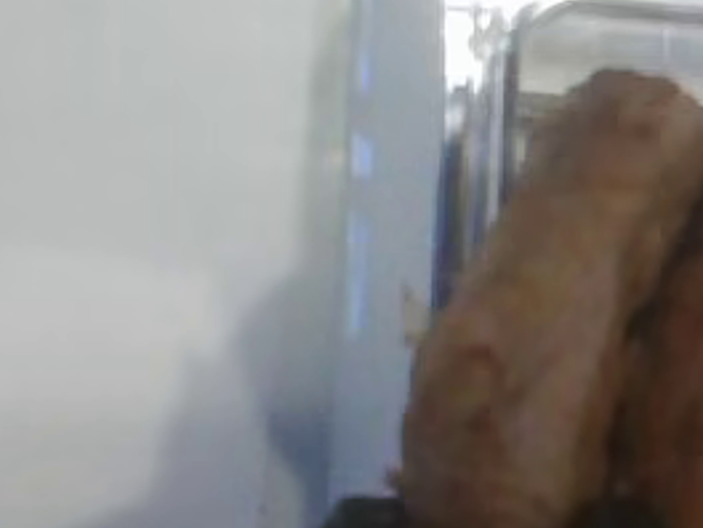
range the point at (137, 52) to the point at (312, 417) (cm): 5
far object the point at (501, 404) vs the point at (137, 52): point at (137, 52)
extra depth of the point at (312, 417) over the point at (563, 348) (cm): 6
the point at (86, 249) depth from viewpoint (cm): 17
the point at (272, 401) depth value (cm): 18
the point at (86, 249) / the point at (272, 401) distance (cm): 3
